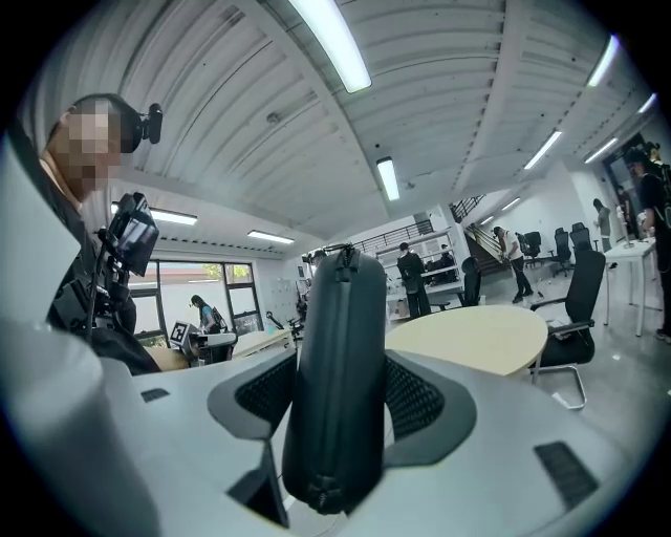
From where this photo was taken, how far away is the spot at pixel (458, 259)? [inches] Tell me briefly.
The spot at pixel (458, 259) is at a depth of 129.0 in.
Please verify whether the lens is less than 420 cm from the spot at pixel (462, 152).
Yes
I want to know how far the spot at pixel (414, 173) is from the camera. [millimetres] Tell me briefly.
From the viewpoint of this photo, the spot at pixel (414, 173) is 2520 mm away.
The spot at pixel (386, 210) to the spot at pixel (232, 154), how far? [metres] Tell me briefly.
Between the spot at pixel (386, 210) and the spot at pixel (232, 154), the distance is 3.186 m.
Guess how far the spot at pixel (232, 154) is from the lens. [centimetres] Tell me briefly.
The spot at pixel (232, 154) is at a depth of 137.9 cm.
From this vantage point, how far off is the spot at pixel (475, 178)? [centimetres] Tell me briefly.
In camera coordinates, the spot at pixel (475, 178) has a depth of 275.2 cm.
